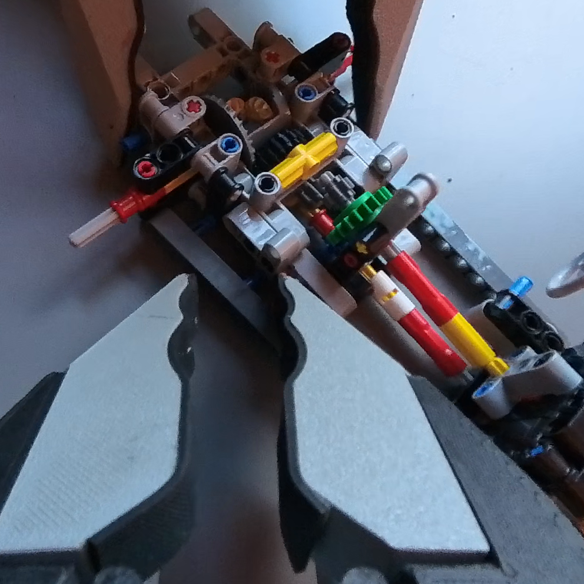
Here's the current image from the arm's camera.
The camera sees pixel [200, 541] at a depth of 0.129 m.
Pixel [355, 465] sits 0.075 m from the camera.
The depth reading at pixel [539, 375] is 0.125 m.
